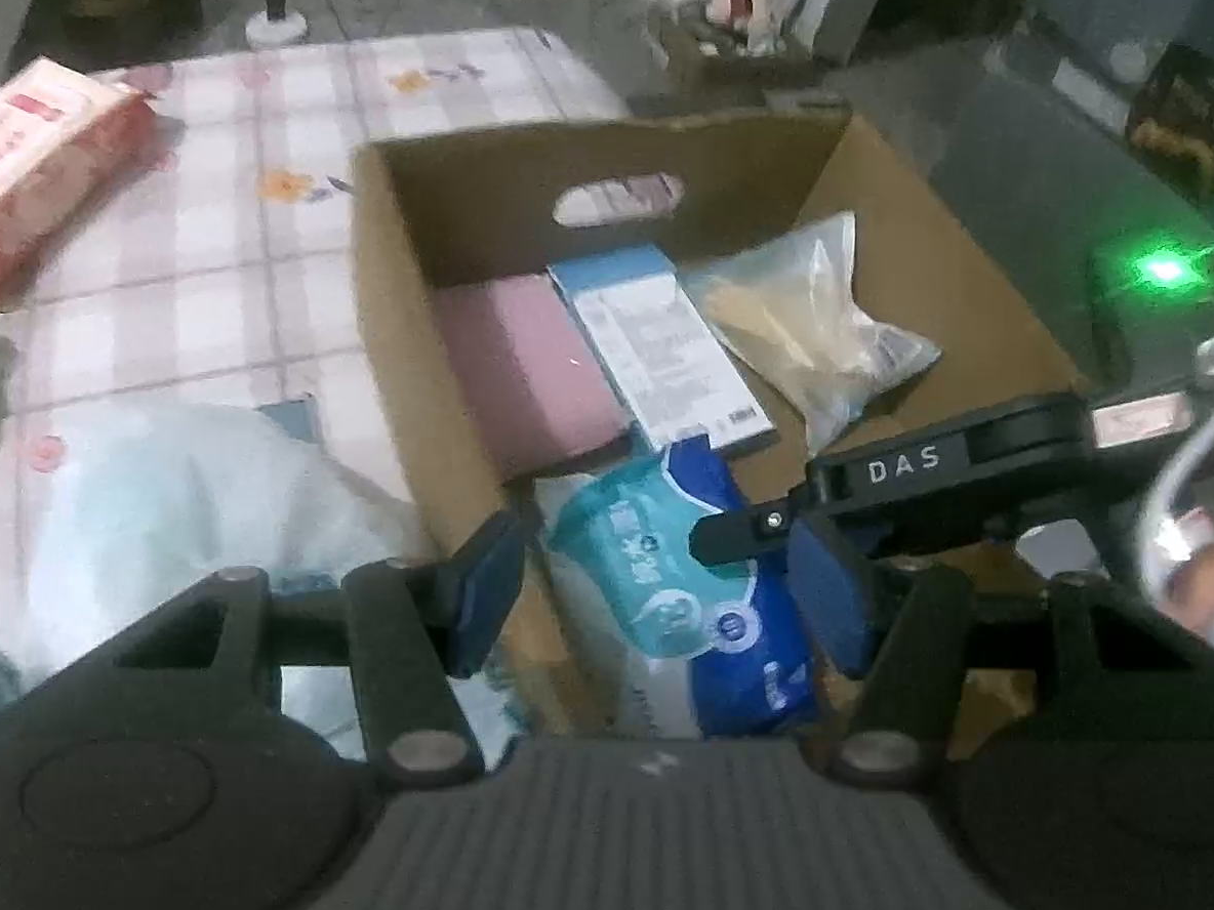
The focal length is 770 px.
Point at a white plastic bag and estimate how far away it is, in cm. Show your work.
Position in the image: (782, 309)
Endpoints: (765, 244), (866, 405)
Size in the image = √((866 - 765)² + (405 - 244)²) = 190 px
Physical size ≈ 10.6 cm
Depth = focal length · physical size / size in the image = 770 · 10.6 / 190 = 43.0 cm
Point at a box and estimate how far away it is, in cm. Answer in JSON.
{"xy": [457, 207], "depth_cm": 34.5}
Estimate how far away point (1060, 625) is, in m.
0.079
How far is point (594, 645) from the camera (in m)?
0.257
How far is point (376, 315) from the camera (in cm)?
30.4
